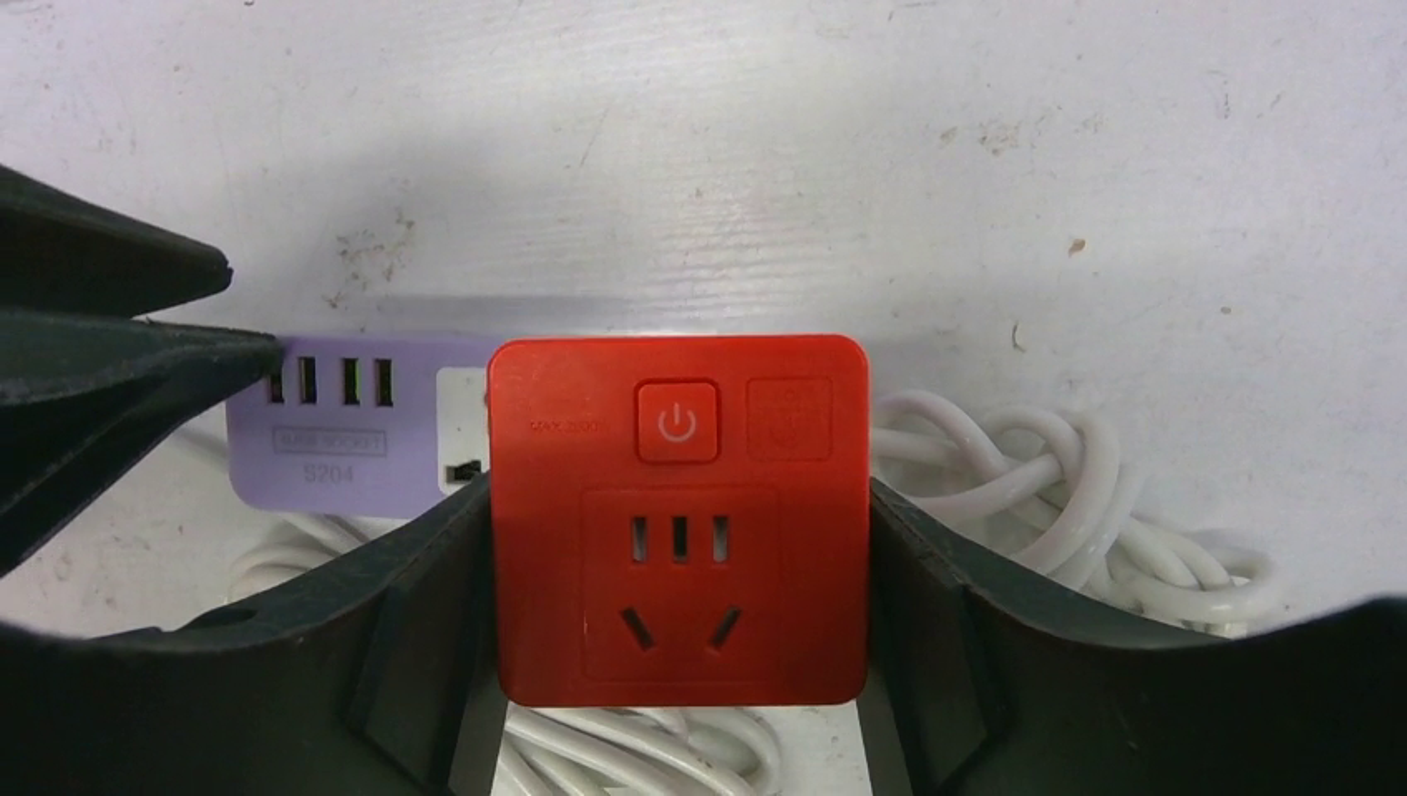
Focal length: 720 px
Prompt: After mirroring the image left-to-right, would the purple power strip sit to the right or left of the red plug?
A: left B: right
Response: B

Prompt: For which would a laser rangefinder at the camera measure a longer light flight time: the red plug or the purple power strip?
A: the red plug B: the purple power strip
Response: B

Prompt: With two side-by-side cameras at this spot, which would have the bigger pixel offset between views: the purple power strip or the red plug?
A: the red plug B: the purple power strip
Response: A

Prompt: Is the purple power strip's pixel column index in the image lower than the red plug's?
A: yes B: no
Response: A

